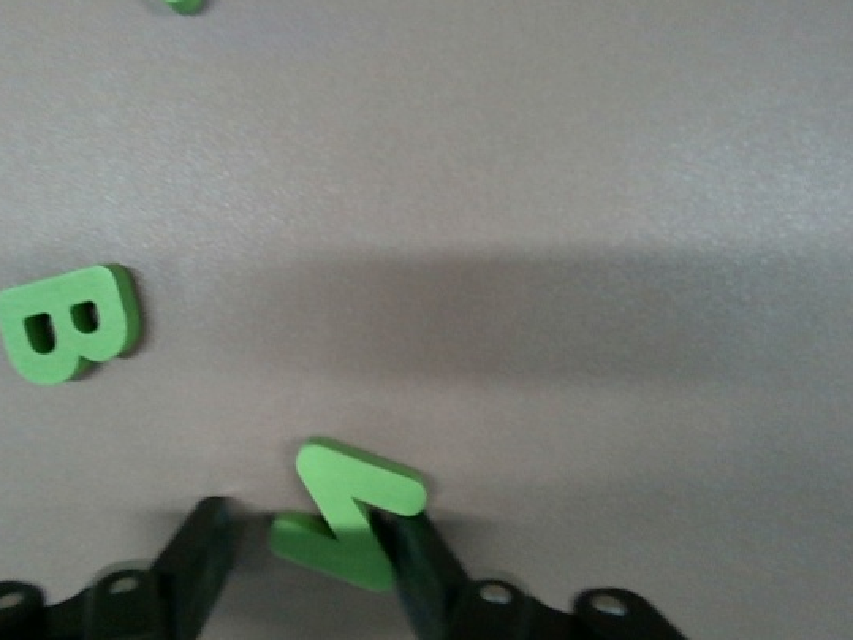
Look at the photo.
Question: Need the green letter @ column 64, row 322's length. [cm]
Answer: around 3 cm

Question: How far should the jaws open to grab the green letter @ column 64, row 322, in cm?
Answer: around 2 cm

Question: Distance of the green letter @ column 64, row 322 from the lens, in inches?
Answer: around 6 in

